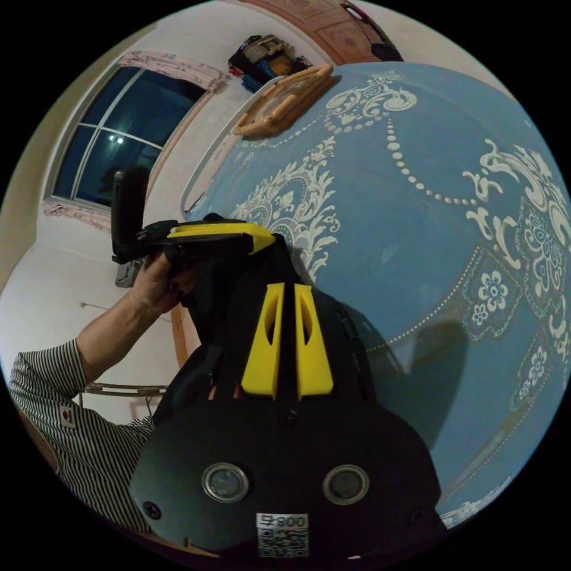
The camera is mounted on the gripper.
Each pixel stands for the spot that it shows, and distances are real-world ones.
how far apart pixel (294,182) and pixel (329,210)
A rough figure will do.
around 0.17 m
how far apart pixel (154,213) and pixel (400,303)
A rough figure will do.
around 4.64 m
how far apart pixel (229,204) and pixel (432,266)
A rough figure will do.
around 0.73 m
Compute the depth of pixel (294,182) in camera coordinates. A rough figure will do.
around 0.40 m
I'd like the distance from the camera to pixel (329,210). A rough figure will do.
around 0.32 m
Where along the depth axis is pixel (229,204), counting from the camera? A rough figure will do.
around 0.64 m
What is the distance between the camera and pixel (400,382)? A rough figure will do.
around 0.19 m
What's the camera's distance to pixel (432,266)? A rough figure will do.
around 0.18 m
